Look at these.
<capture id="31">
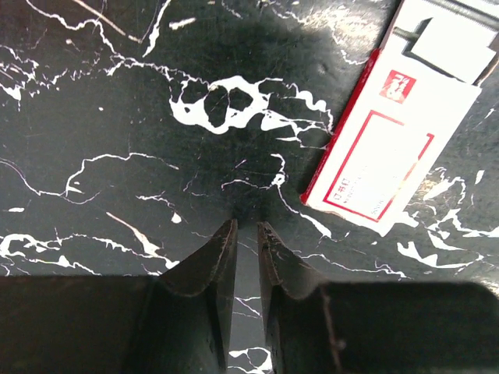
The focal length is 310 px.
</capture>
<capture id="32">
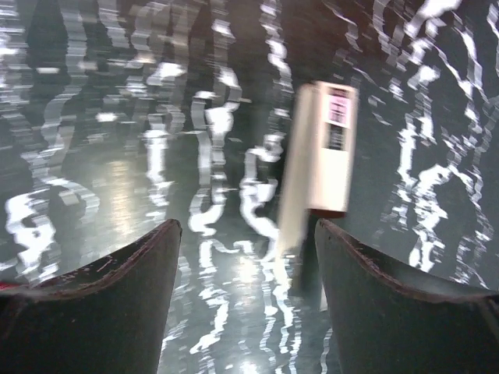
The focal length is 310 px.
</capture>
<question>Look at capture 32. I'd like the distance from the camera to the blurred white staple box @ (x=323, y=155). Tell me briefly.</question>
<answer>Estimated at 192 millimeters.</answer>
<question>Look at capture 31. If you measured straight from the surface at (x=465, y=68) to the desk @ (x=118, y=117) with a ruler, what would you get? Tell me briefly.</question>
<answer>Approximately 143 millimeters.</answer>
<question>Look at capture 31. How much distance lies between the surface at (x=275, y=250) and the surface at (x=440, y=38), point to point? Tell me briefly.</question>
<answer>Looks like 93 millimeters.</answer>
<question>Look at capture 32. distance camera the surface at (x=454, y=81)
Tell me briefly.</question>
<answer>230 millimeters from the camera.</answer>
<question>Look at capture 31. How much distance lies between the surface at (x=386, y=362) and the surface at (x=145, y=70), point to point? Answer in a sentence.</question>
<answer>The distance is about 137 millimeters.</answer>
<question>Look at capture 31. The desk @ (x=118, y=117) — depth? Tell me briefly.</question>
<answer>About 142 millimeters.</answer>
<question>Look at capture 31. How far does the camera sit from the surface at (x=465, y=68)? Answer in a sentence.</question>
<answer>Its depth is about 107 millimeters.</answer>
